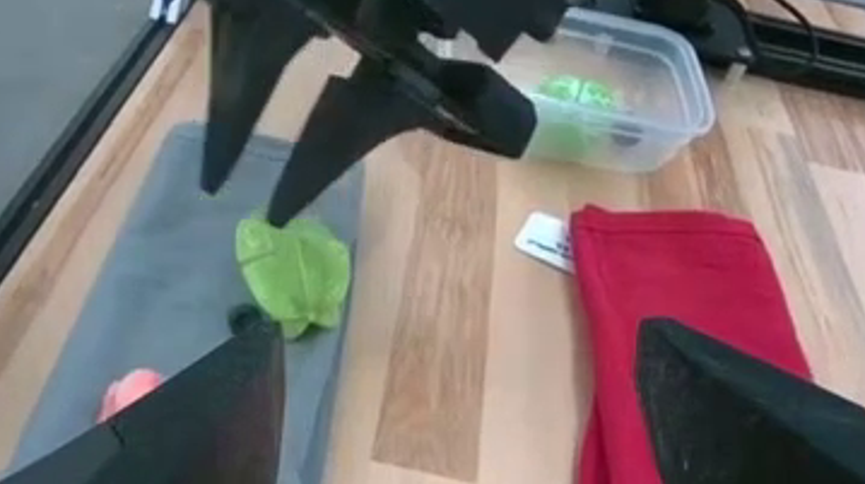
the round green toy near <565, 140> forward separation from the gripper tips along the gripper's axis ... 37.5 cm
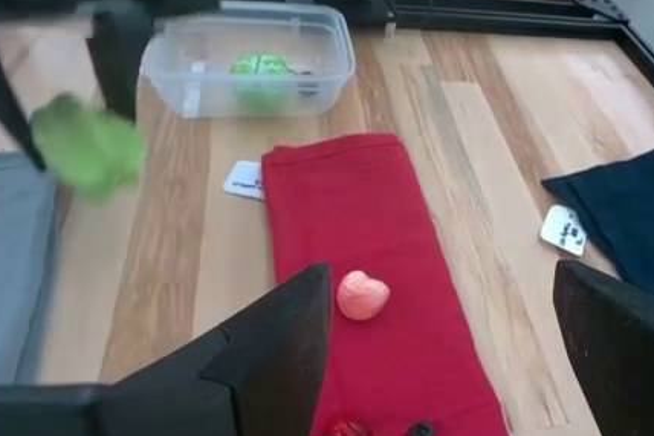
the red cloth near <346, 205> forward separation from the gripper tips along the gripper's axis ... 24.8 cm
